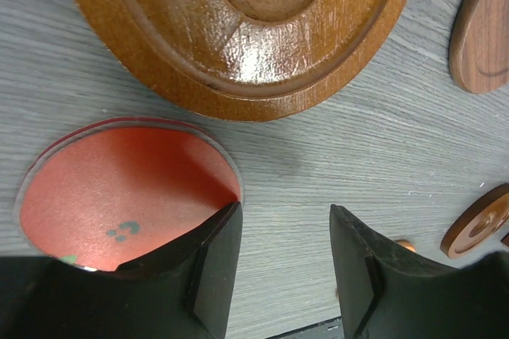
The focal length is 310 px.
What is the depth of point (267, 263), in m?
0.201
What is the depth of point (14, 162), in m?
0.095
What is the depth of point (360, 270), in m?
0.083
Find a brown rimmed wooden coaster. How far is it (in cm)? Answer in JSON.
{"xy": [247, 60], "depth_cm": 10.2}
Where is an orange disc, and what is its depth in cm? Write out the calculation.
Location: (134, 178)
Edges: (26, 235), (212, 141)
Size in pixels = sqrt((212 - 26)**2 + (235 - 141)**2) = 208 px
Actual size ~ 7.5 cm
Depth = focal length * actual size / size in pixels = 310 * 7.5 / 208 = 11.2 cm
